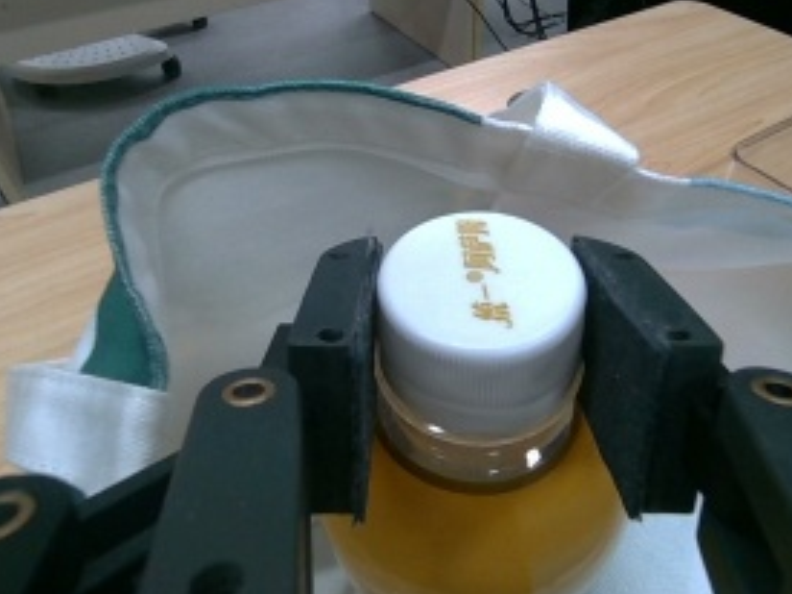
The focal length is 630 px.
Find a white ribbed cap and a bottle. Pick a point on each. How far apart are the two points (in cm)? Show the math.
White ribbed cap: at (482, 292), depth: about 8.6 cm
Bottle: at (496, 517), depth: about 8.2 cm
Gap across the image: about 2.9 cm
Depth gap = 8.6 - 8.2 = 0.4 cm
Distance = sqrt(gap across the image^2 + depth gap^2) = sqrt(2.9^2 + 0.4^2) = 2.9 cm
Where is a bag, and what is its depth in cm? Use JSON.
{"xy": [275, 171], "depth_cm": 15.9}
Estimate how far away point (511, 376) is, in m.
0.079
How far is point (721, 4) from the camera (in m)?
1.437
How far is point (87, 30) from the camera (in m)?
1.226
